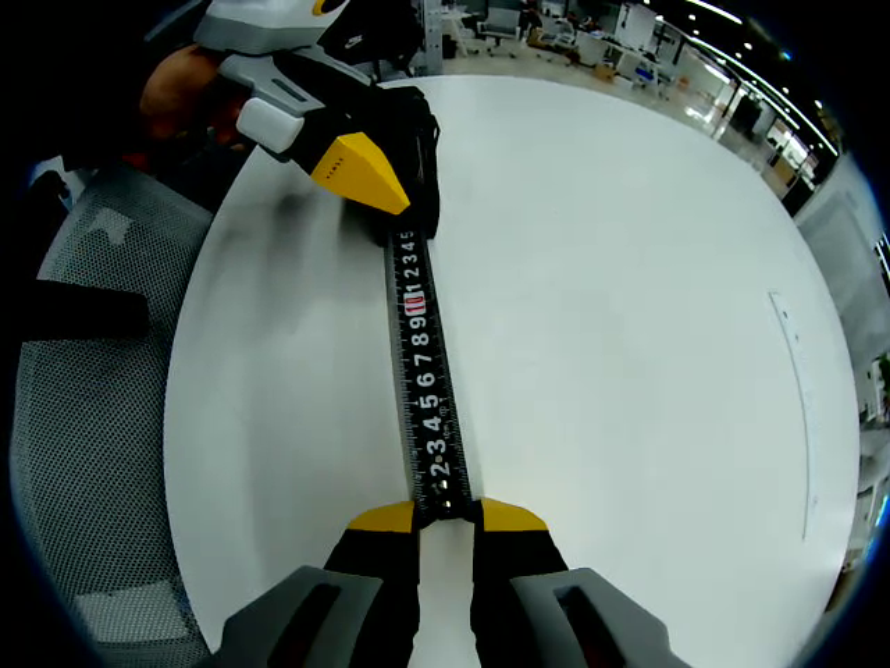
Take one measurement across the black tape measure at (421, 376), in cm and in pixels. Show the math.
Physical size ≈ 2.3 cm
Opposite edges: (397, 381), (449, 372)
Apparent size = √((449 − 397)² + (381 − 372)²) = 53 px
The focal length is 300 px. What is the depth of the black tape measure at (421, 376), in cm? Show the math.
Depth = focal length × physical size ÷ apparent size = 300 × 2.3 ÷ 53 = 13.0 cm
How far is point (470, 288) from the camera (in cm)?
15.7
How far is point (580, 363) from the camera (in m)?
0.143
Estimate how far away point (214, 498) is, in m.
0.120
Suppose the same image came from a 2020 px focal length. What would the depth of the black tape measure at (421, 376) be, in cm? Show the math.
Depth = focal length × physical size ÷ apparent size = 2020 × 2.3 ÷ 53 = 87.7 cm
